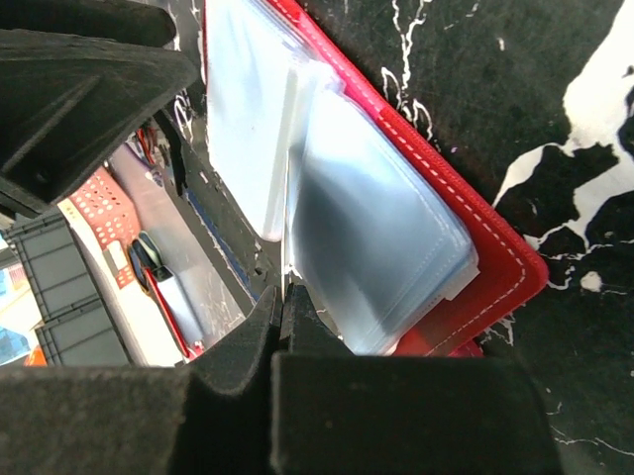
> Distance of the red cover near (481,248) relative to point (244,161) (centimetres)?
10.7
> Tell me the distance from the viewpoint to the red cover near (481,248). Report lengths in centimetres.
10.2
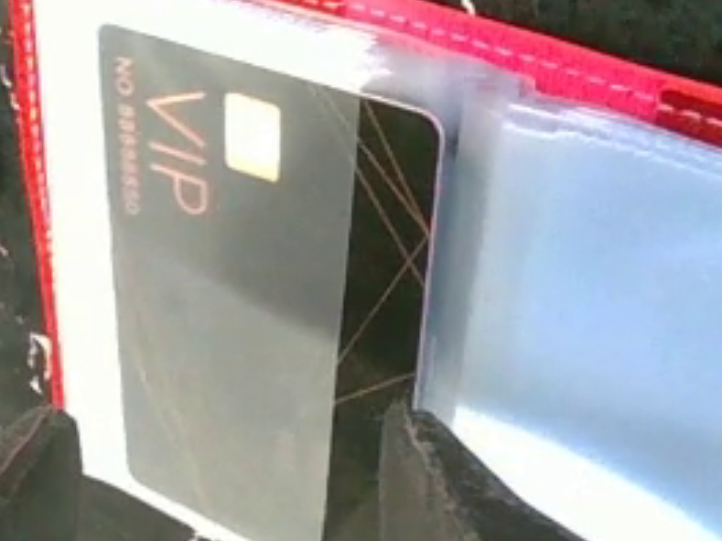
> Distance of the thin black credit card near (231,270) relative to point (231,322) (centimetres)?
0.9
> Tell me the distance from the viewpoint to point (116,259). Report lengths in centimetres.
18.3
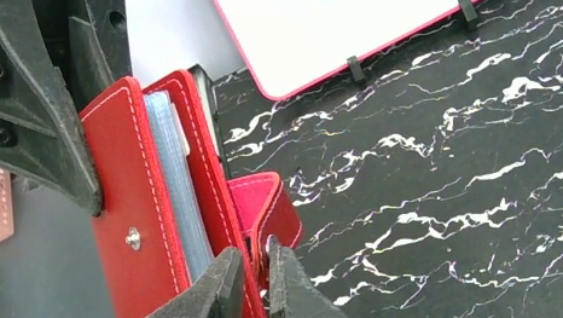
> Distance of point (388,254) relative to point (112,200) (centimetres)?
39.3
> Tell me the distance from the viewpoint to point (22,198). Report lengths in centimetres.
87.1
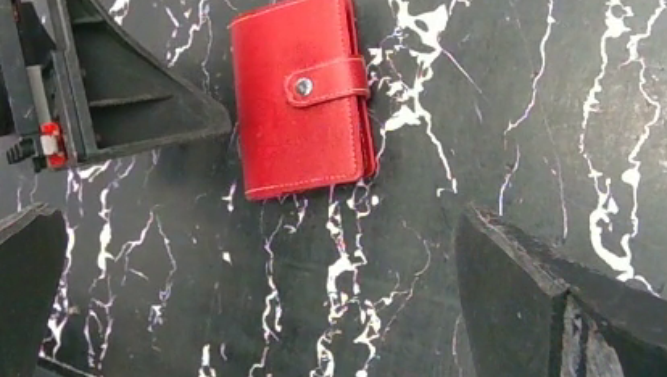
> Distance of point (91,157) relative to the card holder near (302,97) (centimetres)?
11.7
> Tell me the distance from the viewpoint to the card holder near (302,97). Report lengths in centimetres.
36.5
